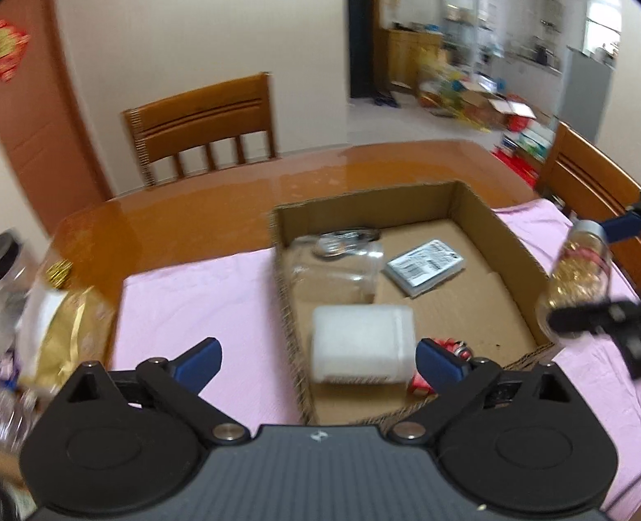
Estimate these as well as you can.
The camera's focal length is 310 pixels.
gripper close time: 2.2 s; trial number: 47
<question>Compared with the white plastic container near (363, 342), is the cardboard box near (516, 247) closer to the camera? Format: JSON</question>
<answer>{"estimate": false}</answer>
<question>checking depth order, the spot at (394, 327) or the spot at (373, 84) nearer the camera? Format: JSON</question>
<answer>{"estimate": "spot at (394, 327)"}</answer>
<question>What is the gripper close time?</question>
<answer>The gripper close time is 2.2 s.</answer>
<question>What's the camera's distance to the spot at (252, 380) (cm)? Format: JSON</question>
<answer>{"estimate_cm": 26.7}</answer>
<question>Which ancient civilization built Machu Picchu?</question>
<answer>Machu Picchu was built by the Inca civilization in the 15th century.</answer>
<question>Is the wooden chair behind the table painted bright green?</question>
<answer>No, the chair behind the table is brown wood.</answer>
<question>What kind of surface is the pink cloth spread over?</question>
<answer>It is spread over a glossy brown wooden table.</answer>
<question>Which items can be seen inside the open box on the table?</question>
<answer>A clear glass jar, a white plastic container, a small box with a barcode label, and a red item.</answer>
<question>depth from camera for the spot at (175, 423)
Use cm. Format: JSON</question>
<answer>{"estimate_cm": 5.7}</answer>
